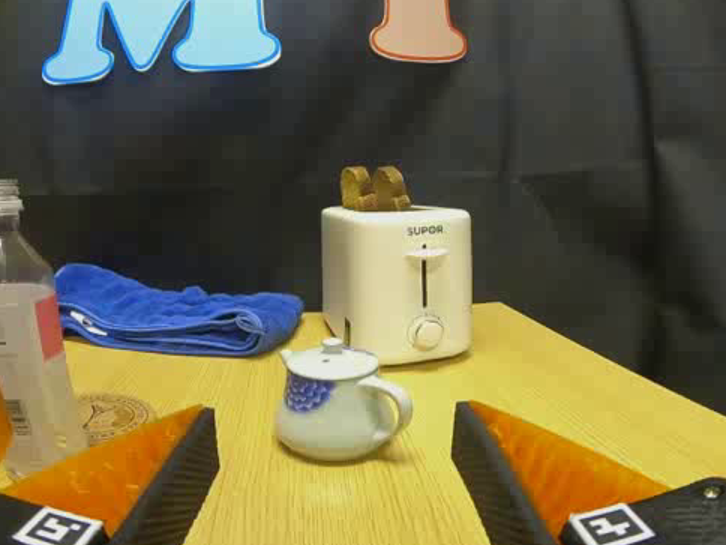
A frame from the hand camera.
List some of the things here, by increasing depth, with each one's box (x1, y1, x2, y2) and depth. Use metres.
1. white blue teapot: [276, 338, 412, 461], 0.272 m
2. round wooden coaster: [78, 393, 154, 446], 0.315 m
3. white toaster: [321, 206, 472, 365], 0.430 m
4. blue towel: [56, 263, 303, 356], 0.551 m

